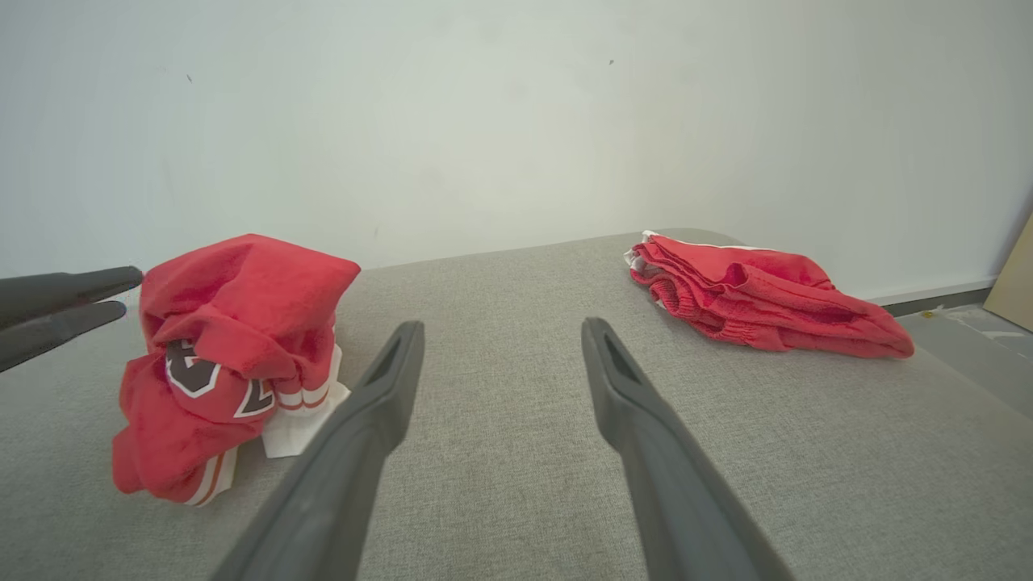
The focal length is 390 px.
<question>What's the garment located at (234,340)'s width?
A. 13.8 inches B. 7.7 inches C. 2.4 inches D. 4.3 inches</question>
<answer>D.</answer>
